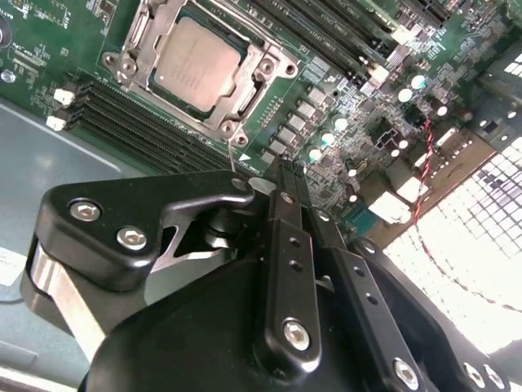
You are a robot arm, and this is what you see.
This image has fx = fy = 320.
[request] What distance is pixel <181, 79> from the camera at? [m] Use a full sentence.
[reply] Along the camera's viewing axis, pixel <181, 79> is 0.191 metres out.
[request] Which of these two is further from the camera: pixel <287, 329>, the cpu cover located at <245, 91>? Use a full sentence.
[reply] Comparing how far pixel <287, 329> and the cpu cover located at <245, 91> are from the camera, the farther is the cpu cover located at <245, 91>.
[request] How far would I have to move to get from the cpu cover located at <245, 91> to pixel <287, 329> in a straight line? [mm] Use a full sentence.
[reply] The cpu cover located at <245, 91> and pixel <287, 329> sit about 158 millimetres from each other.
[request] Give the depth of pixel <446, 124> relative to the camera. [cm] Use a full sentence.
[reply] Pixel <446, 124> has a depth from the camera of 19.8 centimetres.
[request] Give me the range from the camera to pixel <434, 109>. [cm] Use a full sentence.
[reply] The range from the camera to pixel <434, 109> is 19.6 centimetres.
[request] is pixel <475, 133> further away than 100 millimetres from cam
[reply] Yes
